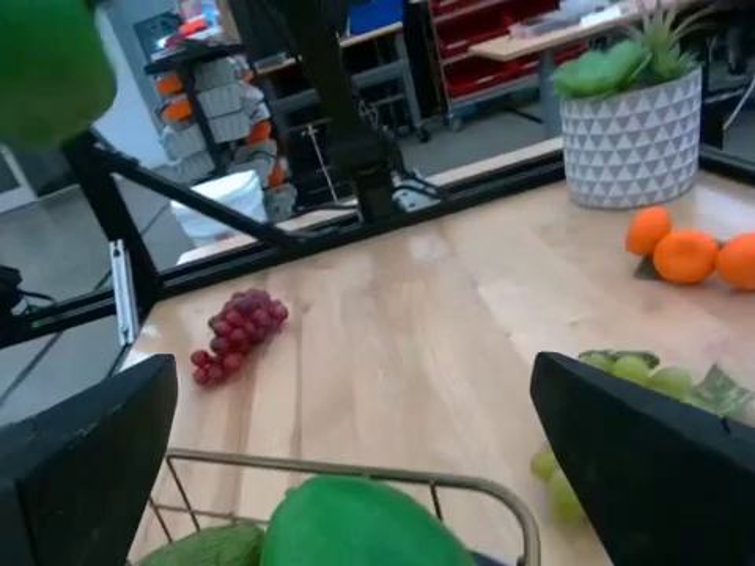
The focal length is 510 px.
Which direction, left or right from the camera's perspective, does the orange near (754,253) travel if someone pushes it directly toward the produce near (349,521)? left
Using the usual image convention with the origin at the top-left corner, which has a smaller row index: the produce or the orange near (754,253)? the orange
If I tell someone standing where the camera is to look right of the orange near (754,253) to find the produce, is that correct advice? no
If a depth map placed the produce at the distance where the orange near (754,253) really is, would the mapped distance for the produce be too low or too high? too high
